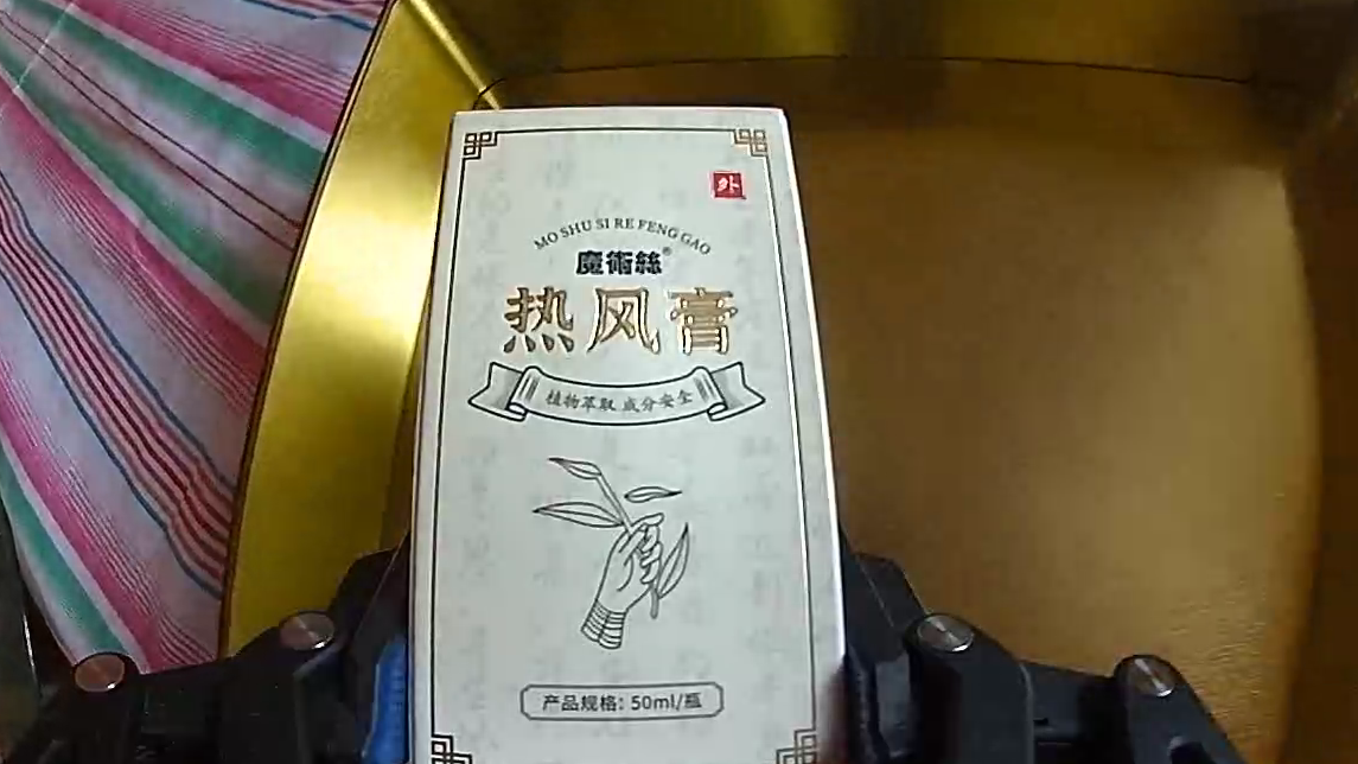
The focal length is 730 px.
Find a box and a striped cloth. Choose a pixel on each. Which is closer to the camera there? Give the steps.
Box: pixel (629, 596), depth ≈ 7.9 cm
Striped cloth: pixel (135, 129), depth ≈ 26.9 cm
Comparison: 7.9 < 26.9
Closer to the camera: box
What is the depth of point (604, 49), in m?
0.191
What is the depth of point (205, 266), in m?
0.227
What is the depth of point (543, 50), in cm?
19.4
